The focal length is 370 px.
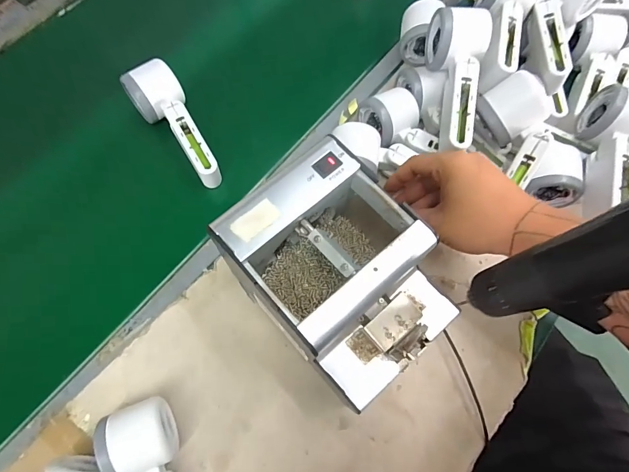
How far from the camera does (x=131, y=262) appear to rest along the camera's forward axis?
0.559 metres

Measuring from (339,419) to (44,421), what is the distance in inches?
11.24

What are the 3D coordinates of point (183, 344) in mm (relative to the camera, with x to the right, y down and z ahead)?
(-132, 110, 359)

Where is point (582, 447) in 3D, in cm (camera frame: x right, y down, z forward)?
(28.2, 22.4, 38.3)

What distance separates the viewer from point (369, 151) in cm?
42.2

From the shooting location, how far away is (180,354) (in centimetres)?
35.6

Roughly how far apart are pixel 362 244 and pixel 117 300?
1.301 ft

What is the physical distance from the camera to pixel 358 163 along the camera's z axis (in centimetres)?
29.0

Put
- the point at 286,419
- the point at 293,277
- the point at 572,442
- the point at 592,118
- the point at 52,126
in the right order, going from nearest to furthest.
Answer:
the point at 293,277 → the point at 286,419 → the point at 572,442 → the point at 592,118 → the point at 52,126

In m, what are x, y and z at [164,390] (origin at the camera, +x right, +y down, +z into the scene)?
(-0.149, 0.154, 0.350)

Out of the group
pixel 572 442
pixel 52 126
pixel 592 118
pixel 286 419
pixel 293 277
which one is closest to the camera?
pixel 293 277

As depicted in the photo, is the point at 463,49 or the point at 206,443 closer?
the point at 206,443

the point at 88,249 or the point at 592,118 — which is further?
the point at 88,249

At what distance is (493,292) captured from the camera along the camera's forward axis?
0.772 feet

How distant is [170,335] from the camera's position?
1.180ft

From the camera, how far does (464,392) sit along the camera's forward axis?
1.193 ft

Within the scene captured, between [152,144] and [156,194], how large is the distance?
0.083 metres

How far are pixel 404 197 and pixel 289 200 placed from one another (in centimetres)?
18.1

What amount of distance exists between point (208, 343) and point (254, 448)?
110 mm

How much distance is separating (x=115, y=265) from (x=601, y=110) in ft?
2.131

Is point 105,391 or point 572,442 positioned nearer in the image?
point 105,391

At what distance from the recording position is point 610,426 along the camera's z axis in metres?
0.405

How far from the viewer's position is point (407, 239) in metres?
0.268
